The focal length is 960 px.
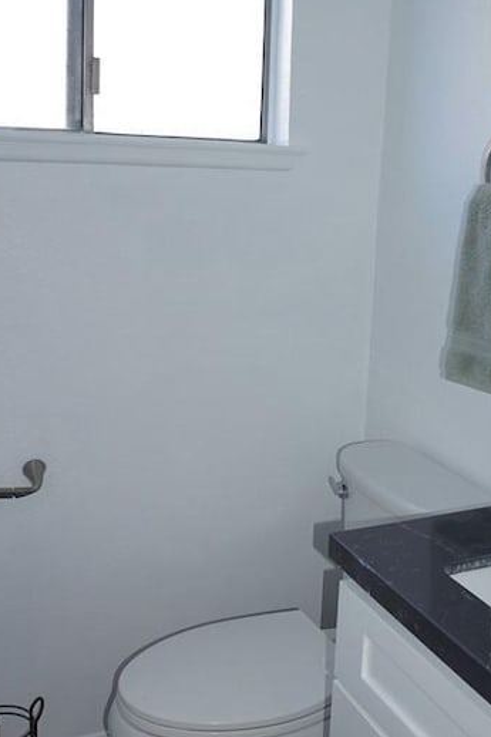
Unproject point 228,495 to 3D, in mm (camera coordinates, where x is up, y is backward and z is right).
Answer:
(-305, -2336, -39)

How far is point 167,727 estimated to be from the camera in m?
1.76

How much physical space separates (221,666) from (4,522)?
0.58 metres

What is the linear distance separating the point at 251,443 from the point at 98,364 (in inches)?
17.0

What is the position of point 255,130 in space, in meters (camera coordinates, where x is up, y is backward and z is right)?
(0.57, -2.27, 0.02)

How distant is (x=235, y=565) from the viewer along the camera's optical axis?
239 centimetres

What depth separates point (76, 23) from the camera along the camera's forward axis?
6.77 feet

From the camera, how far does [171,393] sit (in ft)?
7.27

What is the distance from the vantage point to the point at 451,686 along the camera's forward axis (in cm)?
120

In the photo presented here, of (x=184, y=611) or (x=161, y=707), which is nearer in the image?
(x=161, y=707)

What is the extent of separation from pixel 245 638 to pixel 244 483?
17.2 inches

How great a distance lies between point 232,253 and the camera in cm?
219

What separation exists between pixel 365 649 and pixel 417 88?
1.27m

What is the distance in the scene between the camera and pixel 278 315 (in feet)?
7.47

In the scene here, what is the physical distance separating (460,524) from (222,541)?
3.13 feet

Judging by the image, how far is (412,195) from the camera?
2.17 m

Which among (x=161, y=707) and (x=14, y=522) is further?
(x=14, y=522)

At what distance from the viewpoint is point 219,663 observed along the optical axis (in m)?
1.91

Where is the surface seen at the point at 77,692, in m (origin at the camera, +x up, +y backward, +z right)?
(-0.75, -2.30, -0.39)

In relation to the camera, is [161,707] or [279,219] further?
[279,219]

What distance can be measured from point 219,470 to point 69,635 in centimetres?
50
